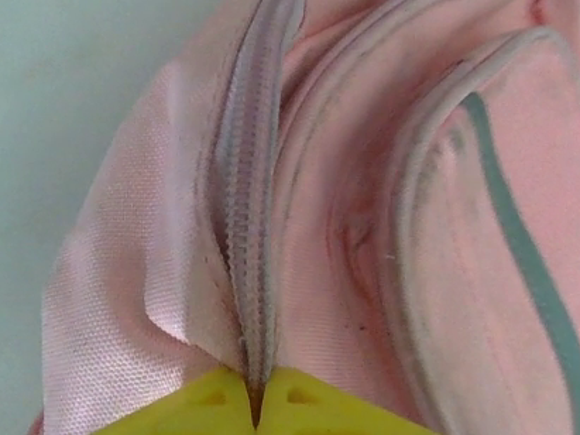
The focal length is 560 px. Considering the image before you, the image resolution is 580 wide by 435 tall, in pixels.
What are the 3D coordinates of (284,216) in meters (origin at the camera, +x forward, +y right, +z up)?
(0.121, -0.001, 0.000)

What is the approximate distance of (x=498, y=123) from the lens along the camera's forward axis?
0.164 meters

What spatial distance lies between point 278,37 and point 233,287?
4.8 centimetres

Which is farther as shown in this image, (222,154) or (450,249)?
(450,249)

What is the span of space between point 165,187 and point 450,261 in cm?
7.8

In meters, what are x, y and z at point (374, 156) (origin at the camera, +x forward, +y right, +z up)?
(0.141, 0.021, 0.016)

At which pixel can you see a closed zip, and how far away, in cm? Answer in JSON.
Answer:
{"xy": [249, 164], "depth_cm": 9.6}

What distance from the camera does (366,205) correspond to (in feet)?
0.450

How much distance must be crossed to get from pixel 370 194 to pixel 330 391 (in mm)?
65

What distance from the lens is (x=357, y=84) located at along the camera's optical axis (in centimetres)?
13.8

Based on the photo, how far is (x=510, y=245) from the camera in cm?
16.9

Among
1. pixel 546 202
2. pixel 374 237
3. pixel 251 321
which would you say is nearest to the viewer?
pixel 251 321

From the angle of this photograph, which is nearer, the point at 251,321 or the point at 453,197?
the point at 251,321

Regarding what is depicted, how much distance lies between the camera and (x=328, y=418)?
0.074m

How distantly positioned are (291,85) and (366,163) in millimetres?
28

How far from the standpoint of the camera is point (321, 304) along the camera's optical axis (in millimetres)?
128

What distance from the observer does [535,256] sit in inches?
7.06

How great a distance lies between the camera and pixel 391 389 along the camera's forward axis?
0.134 metres
